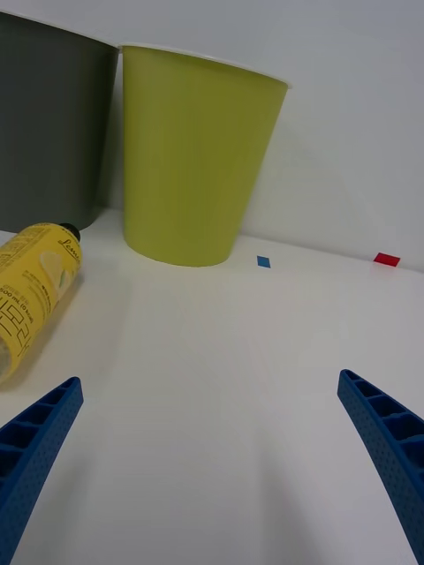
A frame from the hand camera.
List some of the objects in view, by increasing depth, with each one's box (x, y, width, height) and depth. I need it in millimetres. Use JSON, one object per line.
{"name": "yellow bottle", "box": [0, 223, 82, 159], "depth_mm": 263}
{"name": "yellow-green bin", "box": [122, 45, 166, 222], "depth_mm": 360}
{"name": "dark gray bin", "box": [0, 12, 118, 219], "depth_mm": 362}
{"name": "blue square", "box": [257, 256, 13, 12], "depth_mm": 516}
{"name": "red square", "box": [374, 252, 26, 15], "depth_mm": 627}

